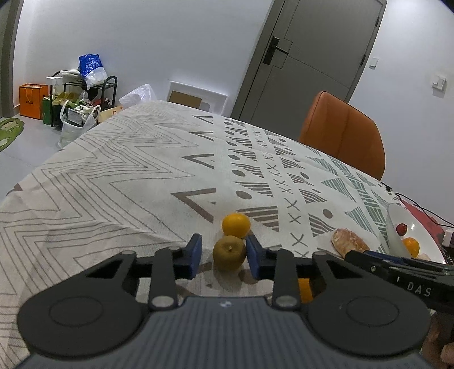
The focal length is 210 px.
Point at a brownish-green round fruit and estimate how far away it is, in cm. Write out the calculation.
Location: (229, 251)
Endpoints: (229, 235), (229, 271)
Size in pixels = 271 - 235 = 36 px
Real size ≈ 2.8 cm
Depth = focal length * real size / size in pixels = 210 * 2.8 / 36 = 16.3 cm
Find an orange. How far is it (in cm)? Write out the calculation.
Location: (235, 224)
Endpoints: (222, 222), (250, 227)
Size in pixels = sqrt((250 - 222)^2 + (227 - 222)^2) = 28 px
Real size ≈ 2.5 cm
Depth = focal length * real size / size in pixels = 210 * 2.5 / 28 = 18.8 cm
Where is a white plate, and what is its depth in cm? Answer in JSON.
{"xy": [397, 214], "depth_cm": 30.9}
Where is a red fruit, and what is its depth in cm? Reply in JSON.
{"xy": [401, 228], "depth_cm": 29.0}
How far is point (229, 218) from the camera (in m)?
0.183
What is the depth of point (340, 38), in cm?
116.7
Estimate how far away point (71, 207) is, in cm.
14.7
